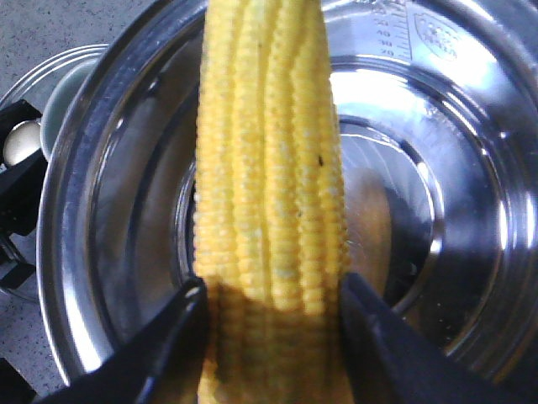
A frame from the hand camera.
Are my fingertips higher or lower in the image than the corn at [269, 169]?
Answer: Lower
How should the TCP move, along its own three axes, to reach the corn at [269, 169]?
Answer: Left: 0.001 metres, up: 0.038 metres and forward: 0.008 metres
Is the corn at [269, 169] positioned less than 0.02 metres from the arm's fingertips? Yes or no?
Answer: No
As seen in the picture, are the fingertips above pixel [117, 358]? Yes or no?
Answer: Yes
